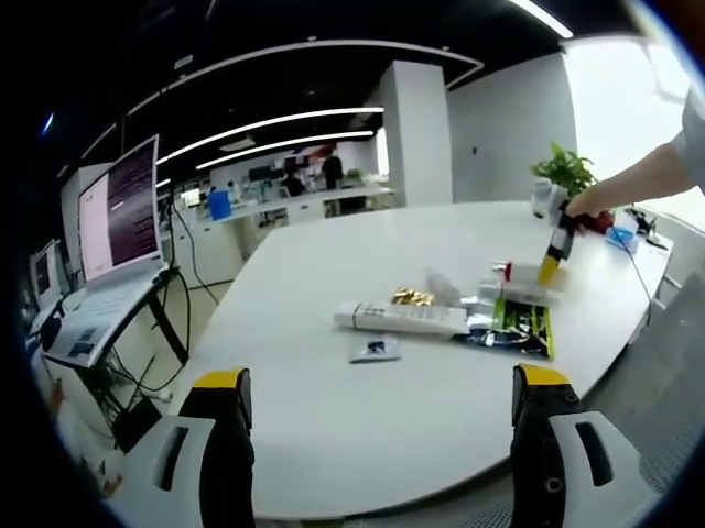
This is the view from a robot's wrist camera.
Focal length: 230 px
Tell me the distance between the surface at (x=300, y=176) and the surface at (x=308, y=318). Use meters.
About 4.62 metres.
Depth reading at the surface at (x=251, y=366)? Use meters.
About 0.26 metres.
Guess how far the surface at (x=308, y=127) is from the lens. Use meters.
About 4.76 metres.
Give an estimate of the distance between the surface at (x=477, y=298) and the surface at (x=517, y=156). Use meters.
About 2.80 metres.
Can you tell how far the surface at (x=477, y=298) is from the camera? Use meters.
About 0.36 metres.
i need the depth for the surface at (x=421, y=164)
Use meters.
About 2.63 metres.
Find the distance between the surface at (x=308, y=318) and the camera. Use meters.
About 0.36 metres.
